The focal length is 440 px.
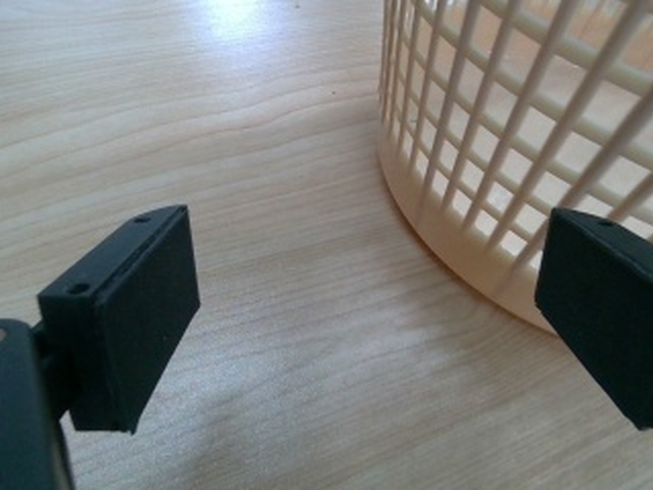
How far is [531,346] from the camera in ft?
0.487

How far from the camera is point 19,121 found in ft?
0.633

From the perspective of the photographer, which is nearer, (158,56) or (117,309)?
(117,309)

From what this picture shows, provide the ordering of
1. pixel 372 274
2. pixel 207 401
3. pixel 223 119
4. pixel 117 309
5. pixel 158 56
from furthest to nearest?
1. pixel 158 56
2. pixel 223 119
3. pixel 372 274
4. pixel 207 401
5. pixel 117 309

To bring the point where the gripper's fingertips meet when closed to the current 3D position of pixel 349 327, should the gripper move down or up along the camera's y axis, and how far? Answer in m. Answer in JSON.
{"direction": "down", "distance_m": 0.032}

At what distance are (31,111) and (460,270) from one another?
193mm

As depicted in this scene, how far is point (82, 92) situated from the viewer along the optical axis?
0.206m

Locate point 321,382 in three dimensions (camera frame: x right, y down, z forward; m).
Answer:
(-0.001, 0.043, 0.137)

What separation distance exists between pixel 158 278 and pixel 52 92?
168 mm

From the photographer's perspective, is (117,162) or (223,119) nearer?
(117,162)

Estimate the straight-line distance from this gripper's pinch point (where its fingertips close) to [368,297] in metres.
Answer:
0.053

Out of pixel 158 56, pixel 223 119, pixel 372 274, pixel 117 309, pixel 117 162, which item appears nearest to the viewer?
pixel 117 309

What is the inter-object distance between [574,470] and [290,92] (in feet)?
0.628

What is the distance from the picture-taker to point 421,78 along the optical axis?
13.2cm

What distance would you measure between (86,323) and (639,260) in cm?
9.2

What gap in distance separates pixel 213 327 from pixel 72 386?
0.074 metres

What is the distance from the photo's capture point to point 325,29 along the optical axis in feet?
0.838

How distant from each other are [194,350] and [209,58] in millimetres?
158

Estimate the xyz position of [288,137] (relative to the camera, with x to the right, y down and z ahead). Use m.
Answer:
(-0.017, -0.048, 0.200)

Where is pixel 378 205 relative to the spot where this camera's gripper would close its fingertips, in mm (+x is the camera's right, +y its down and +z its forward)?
(13, -12, 73)

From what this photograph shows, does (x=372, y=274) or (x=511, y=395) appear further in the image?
(x=372, y=274)

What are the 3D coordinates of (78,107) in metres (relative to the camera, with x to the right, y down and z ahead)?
(-0.110, -0.062, 0.201)

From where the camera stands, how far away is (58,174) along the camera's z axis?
0.177m

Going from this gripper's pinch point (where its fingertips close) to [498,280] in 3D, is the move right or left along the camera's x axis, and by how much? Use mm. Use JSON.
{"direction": "right", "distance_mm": 50}

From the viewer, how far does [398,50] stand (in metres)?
0.134

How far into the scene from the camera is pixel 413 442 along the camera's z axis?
0.421 feet

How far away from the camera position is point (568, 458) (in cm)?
12.8
